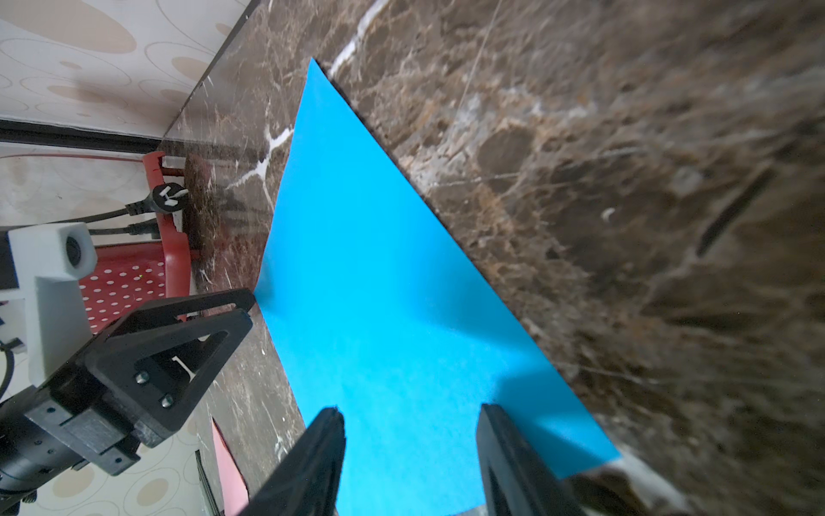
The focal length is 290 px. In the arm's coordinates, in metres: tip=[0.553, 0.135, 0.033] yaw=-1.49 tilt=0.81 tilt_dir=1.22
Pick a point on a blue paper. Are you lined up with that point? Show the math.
Blue paper: pixel (402, 342)
Where the gripper would land if lowered vertically: (448, 394)
Gap right in the image ≈ -0.025 m
Gap up in the image ≈ 0.012 m
Image right, in the arm's axes = (cos(yaw), sin(yaw)) = (cos(-1.49), sin(-1.49)) = (0.081, -0.997)
Image up, in the arm's axes = (-sin(yaw), cos(yaw)) = (0.997, 0.081)
Move = gap right * image right + gap up * image up = -0.025 * (0.081, -0.997) + 0.012 * (0.997, 0.081) = (0.010, 0.026) m
Target = tip + move = (0.553, 0.135) + (0.010, 0.026) = (0.563, 0.161) m
Length of the move = sqrt(0.010^2 + 0.026^2) = 0.028 m
Lined up (within 0.02 m)? 0.028 >= 0.02, so no
